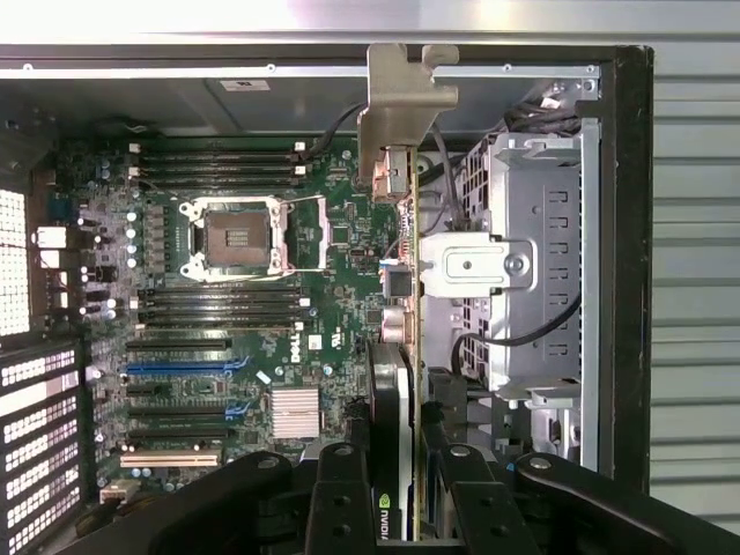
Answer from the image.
[request] Sweeping the finely ribbed silver heatsink at pixel [293, 413] farther from the drive cage at pixel [538, 266]: fingers go on which side of the finely ribbed silver heatsink at pixel [293, 413], right or left, in the camera view?
[reply] Right.
[request] Answer false or true: the gpu at pixel [389, 404] is to the left of the drive cage at pixel [538, 266].
[reply] True.
[request] Viewed upside down, would the finely ribbed silver heatsink at pixel [293, 413] look lower in the photo than the drive cage at pixel [538, 266]?
[reply] No.
[request] Towing the finely ribbed silver heatsink at pixel [293, 413] and the gpu at pixel [389, 404] away from the lens together, is the finely ribbed silver heatsink at pixel [293, 413] the trailing one?
[reply] No.
